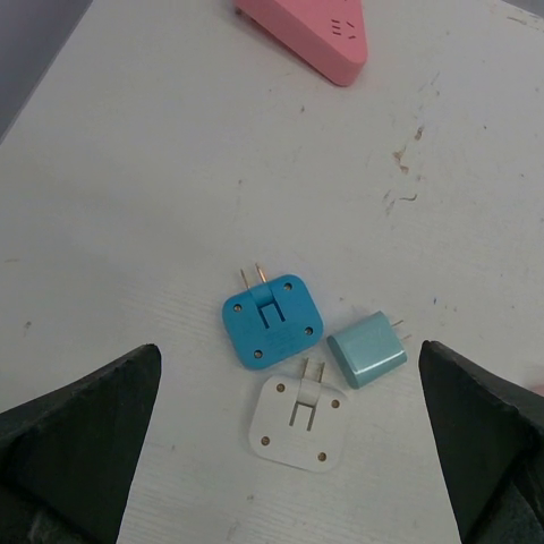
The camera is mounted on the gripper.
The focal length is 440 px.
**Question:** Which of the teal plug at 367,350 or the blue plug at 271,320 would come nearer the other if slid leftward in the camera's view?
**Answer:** The teal plug.

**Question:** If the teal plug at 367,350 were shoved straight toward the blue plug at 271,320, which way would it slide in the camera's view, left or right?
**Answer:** Left.

